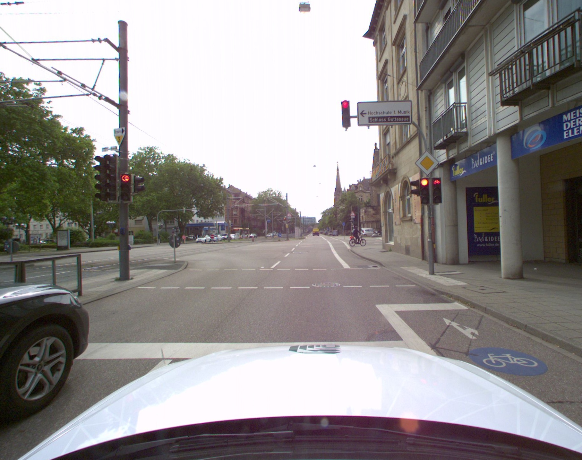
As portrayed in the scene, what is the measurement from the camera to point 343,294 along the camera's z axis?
711 cm

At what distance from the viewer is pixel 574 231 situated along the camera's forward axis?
34.3ft

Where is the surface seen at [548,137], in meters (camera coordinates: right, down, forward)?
(5.84, -2.07, 6.68)

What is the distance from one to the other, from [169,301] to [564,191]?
13.1m

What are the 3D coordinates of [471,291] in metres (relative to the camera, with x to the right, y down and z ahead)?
(3.97, 1.33, 6.63)

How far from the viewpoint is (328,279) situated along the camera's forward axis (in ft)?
30.4

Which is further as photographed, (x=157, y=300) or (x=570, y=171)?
(x=570, y=171)

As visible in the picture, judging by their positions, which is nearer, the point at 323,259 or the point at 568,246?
the point at 568,246

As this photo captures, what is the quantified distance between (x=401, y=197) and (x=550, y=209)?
6535 mm

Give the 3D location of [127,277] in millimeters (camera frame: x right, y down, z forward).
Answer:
(-4987, 1436, 9912)

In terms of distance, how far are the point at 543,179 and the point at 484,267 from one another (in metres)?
4.58

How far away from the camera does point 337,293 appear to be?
24.1 feet

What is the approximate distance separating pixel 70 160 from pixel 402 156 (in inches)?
1684

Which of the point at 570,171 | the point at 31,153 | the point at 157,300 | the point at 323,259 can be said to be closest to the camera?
the point at 157,300

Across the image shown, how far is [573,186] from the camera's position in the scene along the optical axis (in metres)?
10.4

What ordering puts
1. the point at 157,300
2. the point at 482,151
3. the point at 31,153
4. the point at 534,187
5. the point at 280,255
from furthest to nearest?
the point at 31,153 → the point at 280,255 → the point at 534,187 → the point at 482,151 → the point at 157,300

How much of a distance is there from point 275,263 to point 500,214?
9472 mm

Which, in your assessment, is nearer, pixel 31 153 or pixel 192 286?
pixel 192 286

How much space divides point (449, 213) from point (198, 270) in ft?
32.8

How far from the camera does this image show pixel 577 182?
11.4m

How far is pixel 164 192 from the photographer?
68685 millimetres

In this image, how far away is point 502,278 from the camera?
8096 millimetres

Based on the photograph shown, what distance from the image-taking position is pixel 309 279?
31.1 feet
